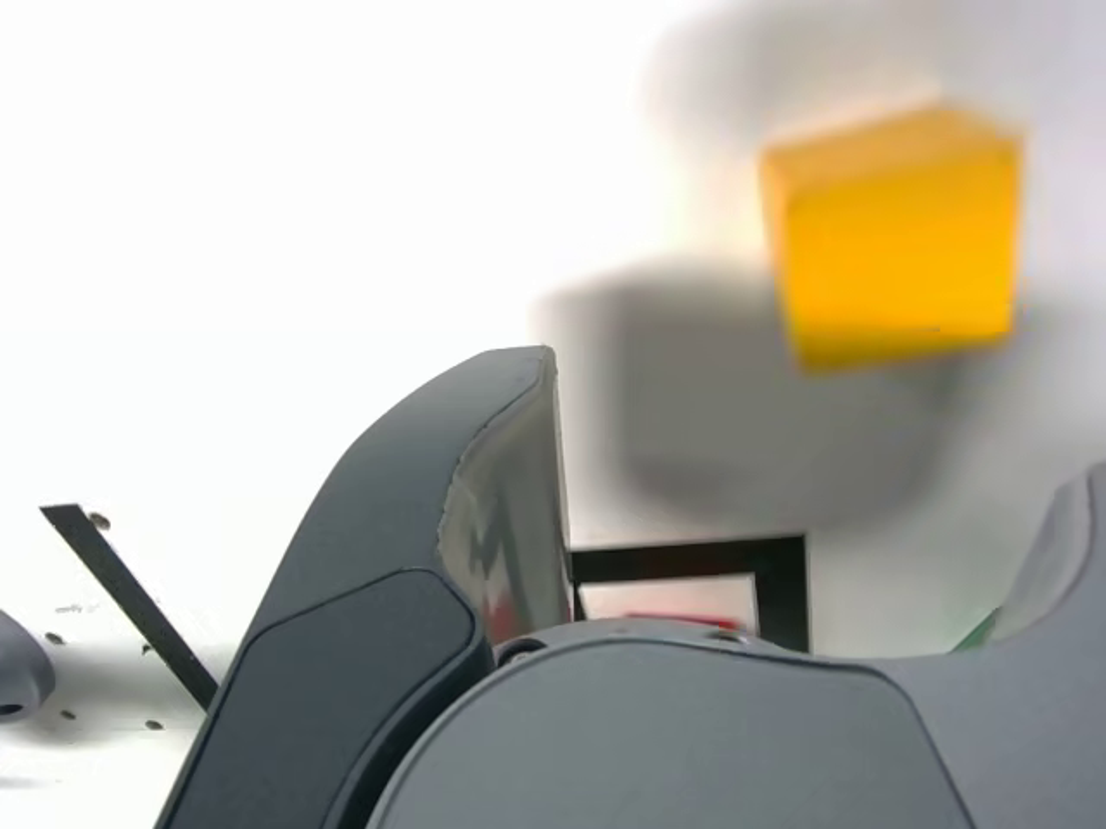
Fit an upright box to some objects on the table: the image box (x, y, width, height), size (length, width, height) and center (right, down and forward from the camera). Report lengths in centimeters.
yellow cube: [760, 107, 261, 263]; [4.1, 3.7, 4.4]; [6.6, -3.9, 14.3] cm

